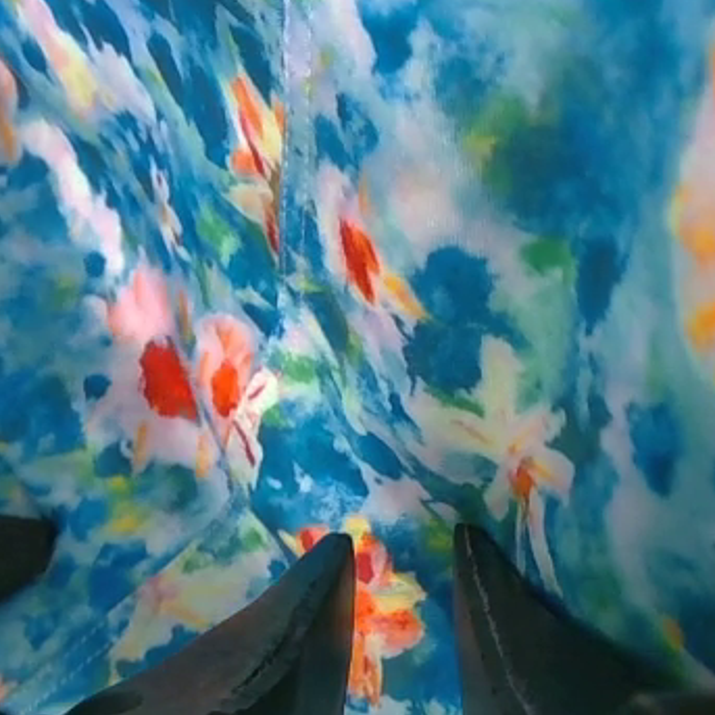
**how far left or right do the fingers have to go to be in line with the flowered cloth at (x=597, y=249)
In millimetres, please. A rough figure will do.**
23 right

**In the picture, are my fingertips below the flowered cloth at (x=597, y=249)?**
yes

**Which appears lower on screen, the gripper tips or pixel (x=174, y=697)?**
pixel (x=174, y=697)

